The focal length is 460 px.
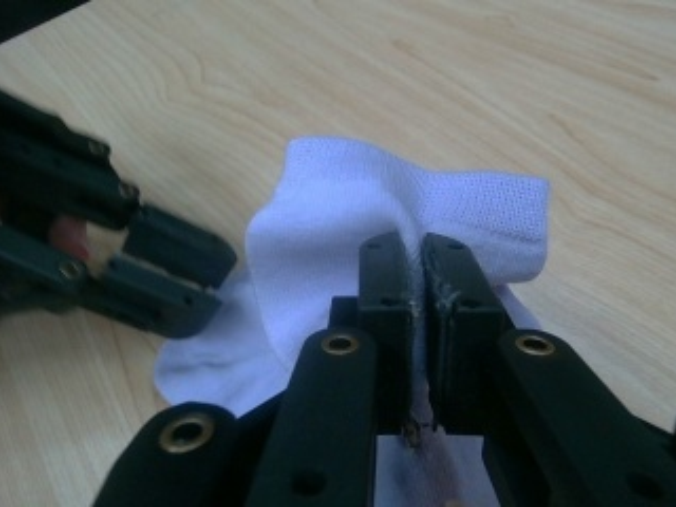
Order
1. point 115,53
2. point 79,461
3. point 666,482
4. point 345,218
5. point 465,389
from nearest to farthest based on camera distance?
point 666,482
point 465,389
point 345,218
point 79,461
point 115,53

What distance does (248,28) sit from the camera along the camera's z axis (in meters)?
0.34

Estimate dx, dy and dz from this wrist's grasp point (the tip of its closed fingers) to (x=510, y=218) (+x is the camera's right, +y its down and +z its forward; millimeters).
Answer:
(29, -15, 5)

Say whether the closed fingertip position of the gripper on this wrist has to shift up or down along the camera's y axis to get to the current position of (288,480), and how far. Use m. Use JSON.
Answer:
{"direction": "down", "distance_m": 0.017}

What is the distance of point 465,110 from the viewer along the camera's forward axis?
0.25 m

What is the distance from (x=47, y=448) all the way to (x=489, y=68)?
0.28 m

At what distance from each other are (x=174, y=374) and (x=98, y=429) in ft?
0.11

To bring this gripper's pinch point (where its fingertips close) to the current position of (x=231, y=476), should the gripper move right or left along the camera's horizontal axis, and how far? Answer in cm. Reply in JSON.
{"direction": "left", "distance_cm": 2.8}

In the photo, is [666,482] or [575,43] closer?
[666,482]

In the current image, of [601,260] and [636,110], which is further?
[636,110]

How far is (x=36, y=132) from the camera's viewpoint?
0.582 feet

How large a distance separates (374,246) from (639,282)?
13.4 cm

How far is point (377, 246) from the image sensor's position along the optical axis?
0.10 m

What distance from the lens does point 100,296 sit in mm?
162

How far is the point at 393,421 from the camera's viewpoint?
78 mm

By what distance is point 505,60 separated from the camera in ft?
0.87

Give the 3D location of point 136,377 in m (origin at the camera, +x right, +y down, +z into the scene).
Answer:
(-0.082, 0.050, 0.192)

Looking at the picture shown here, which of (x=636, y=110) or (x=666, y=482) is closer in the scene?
(x=666, y=482)

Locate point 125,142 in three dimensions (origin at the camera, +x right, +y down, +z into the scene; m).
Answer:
(-0.128, -0.067, 0.286)

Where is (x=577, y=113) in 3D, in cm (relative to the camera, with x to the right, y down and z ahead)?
(12.4, -7.3, 23.0)

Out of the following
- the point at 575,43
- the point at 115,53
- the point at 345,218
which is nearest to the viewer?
the point at 345,218

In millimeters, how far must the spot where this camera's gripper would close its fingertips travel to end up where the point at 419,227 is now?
16

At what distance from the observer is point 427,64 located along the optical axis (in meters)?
0.28

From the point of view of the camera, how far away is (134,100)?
0.31m

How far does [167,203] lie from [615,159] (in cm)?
22.4

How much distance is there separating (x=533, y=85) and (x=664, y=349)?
0.16 meters

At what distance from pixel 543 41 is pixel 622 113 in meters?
0.07
